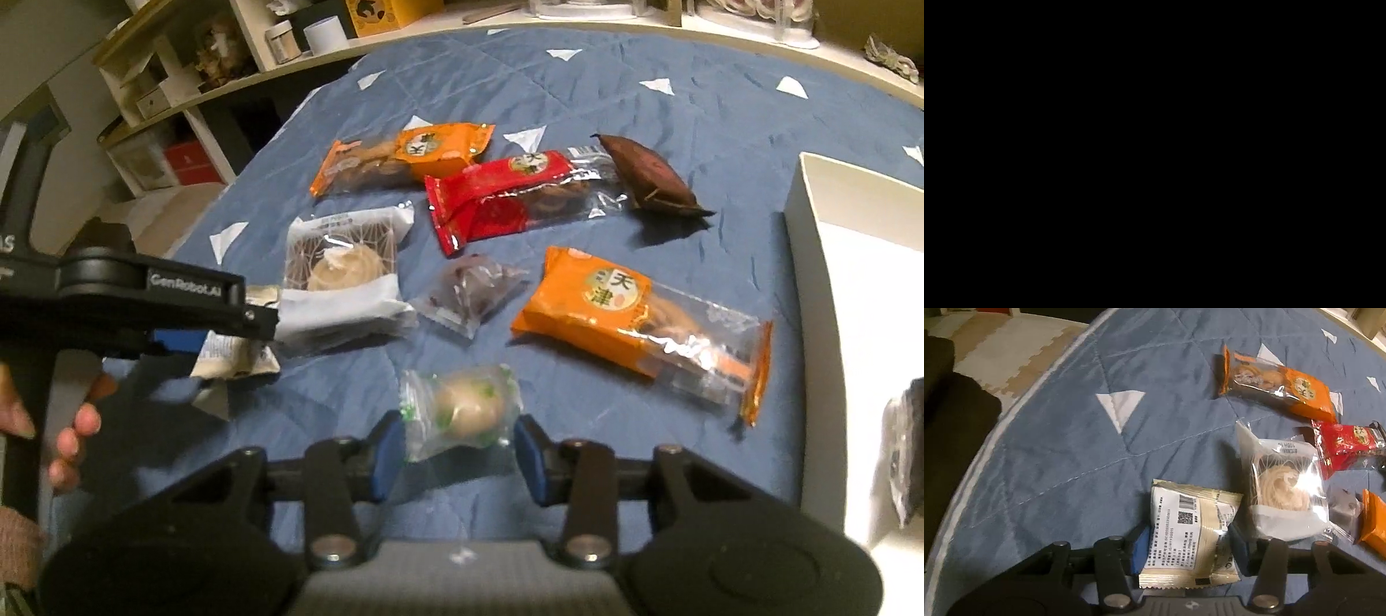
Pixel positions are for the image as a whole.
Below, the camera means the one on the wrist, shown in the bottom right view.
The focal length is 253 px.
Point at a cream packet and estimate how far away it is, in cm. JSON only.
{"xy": [1192, 536], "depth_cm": 13.5}
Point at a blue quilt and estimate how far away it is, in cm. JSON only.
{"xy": [1064, 431], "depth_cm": 16.7}
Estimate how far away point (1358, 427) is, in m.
0.225
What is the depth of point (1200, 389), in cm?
21.4
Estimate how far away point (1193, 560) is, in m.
0.133
